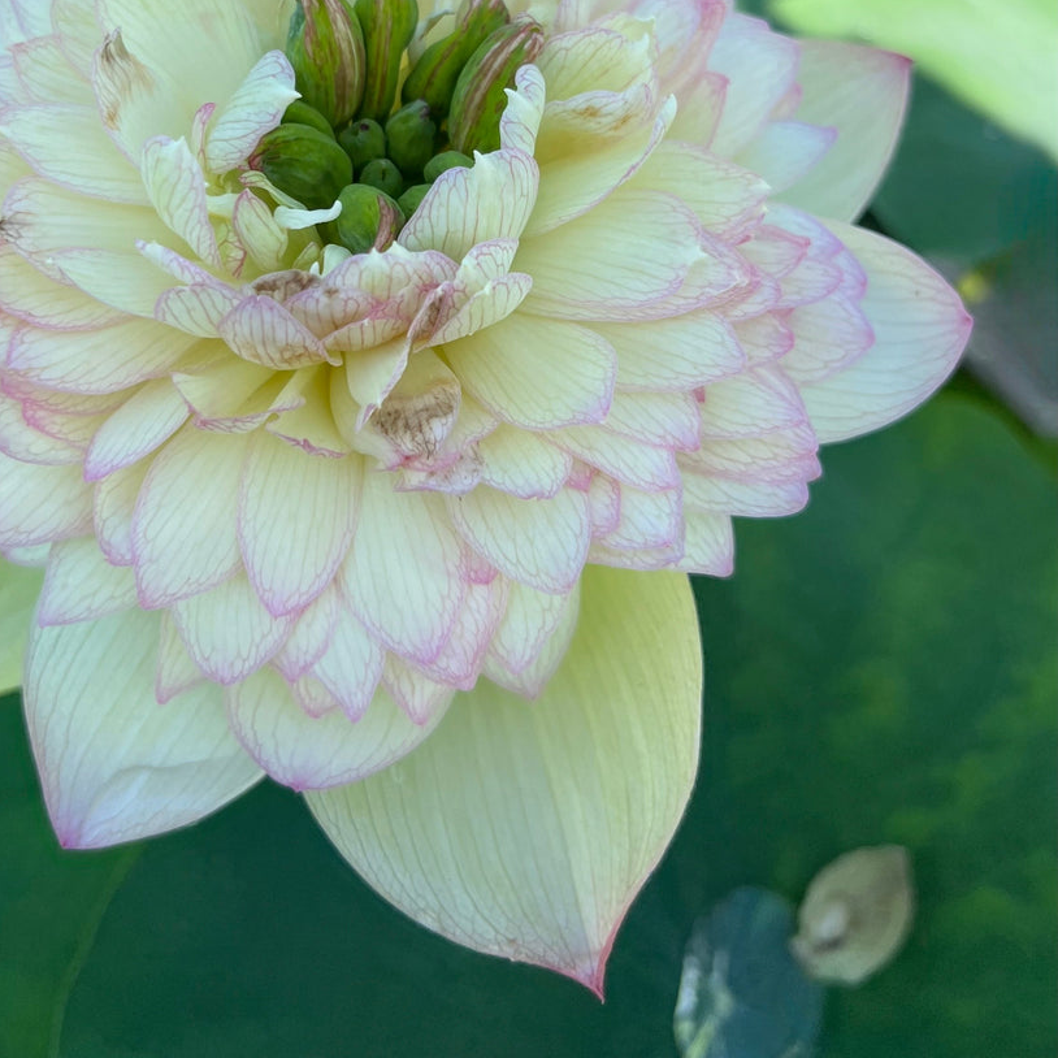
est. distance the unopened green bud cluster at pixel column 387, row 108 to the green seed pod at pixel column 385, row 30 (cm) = 1.4
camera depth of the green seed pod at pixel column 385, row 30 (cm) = 22.4
